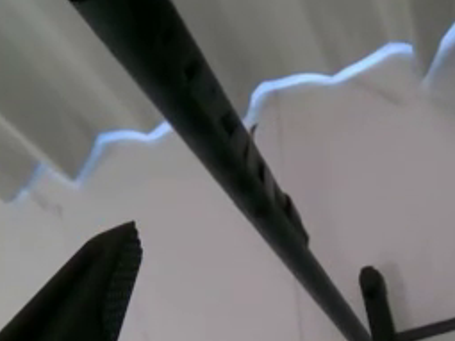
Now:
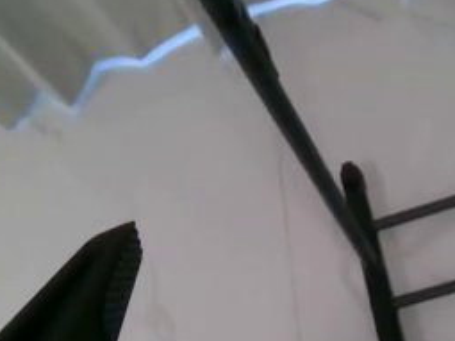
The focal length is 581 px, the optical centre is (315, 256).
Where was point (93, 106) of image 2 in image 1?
[97, 180]
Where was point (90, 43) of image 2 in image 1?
[93, 116]
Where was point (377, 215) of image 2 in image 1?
[399, 327]
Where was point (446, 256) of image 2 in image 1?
out of view
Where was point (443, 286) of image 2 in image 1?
out of view
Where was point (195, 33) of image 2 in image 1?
hidden
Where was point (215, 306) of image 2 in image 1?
out of view
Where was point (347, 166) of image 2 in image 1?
[366, 271]
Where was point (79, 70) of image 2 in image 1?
[82, 142]
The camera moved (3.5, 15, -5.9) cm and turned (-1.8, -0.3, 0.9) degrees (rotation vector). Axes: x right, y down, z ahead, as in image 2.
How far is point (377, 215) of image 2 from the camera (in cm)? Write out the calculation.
In image 1: (399, 327)
Lens distortion: small
Without the rotation = (399, 327) rotated by (1.8, 0.3, -0.9) degrees = (403, 307)
Parallax in y = 307 - 215 = 92 px
Pixels from centre = 307 - 256 = 51 px
Depth = (focal length · move down - pixels from centre · move ahead) / parallax = (581 · 15 - 51 · (-5.9)) / 92 = (8715 - (-300.9)) / 92 = 9015.9 / 92 = 98.0 cm
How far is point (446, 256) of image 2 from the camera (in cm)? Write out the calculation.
In image 1: out of view, so can't triangulate
Depth by eye ≈ 91.3 cm
